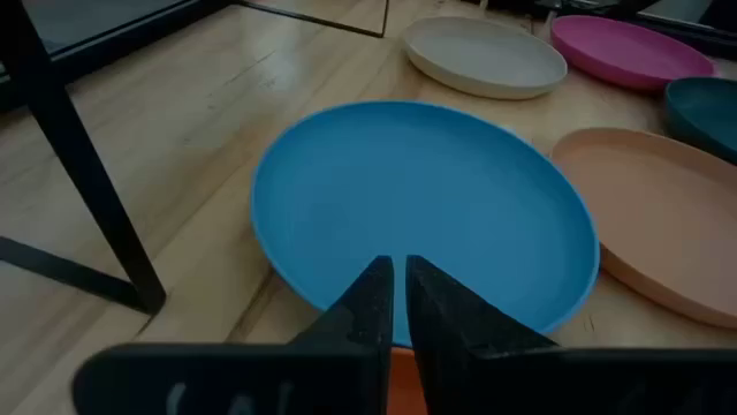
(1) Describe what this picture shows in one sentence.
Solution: A dark gripper is positioned over several plates of different colours laid out on a wooden surface, with black metal frames nearby.
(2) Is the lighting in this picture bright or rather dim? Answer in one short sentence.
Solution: The lighting is rather dim.
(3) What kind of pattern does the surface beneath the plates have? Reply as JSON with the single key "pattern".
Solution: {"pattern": "wood grain"}
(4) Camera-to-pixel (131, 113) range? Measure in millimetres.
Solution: 298
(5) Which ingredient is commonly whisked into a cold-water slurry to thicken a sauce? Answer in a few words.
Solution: Cornstarch (cornflour)
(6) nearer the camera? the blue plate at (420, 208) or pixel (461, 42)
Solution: blue plate at (420, 208)
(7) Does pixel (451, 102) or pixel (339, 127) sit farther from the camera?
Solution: pixel (451, 102)
